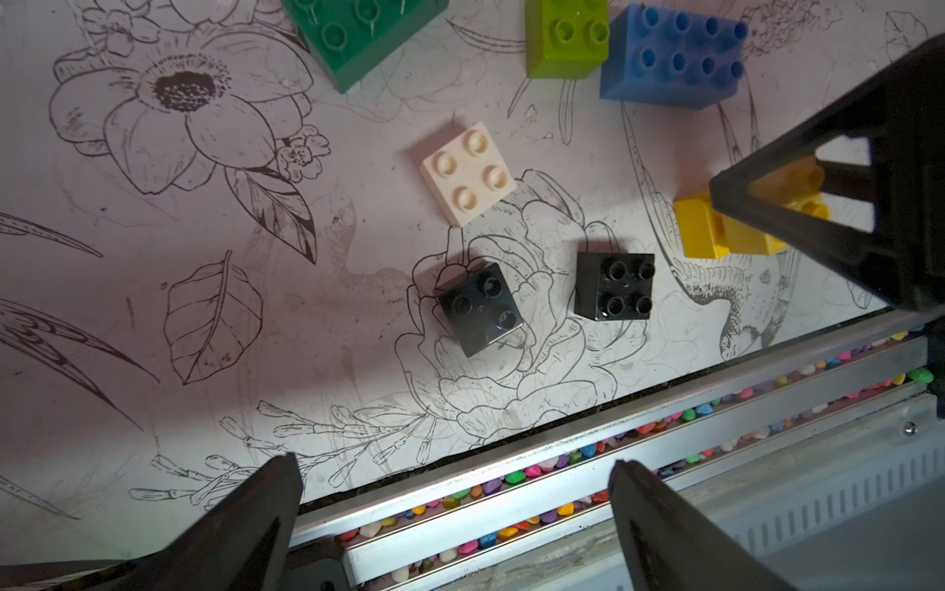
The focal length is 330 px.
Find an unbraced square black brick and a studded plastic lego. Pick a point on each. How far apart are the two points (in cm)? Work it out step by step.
Unbraced square black brick: pixel (614, 285), depth ≈ 16.5 cm
Studded plastic lego: pixel (481, 307), depth ≈ 15.2 cm
Gap across the image ≈ 6.8 cm
Depth gap = 16.5 - 15.2 = 1.3 cm
Straight-line distance = √(gap across the image² + depth gap²) = √(6.8² + 1.3²) = 6.9 cm
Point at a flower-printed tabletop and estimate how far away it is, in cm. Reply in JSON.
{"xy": [152, 230], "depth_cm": 14.3}
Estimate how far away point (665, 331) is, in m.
0.196
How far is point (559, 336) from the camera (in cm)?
18.4
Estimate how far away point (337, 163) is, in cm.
15.3
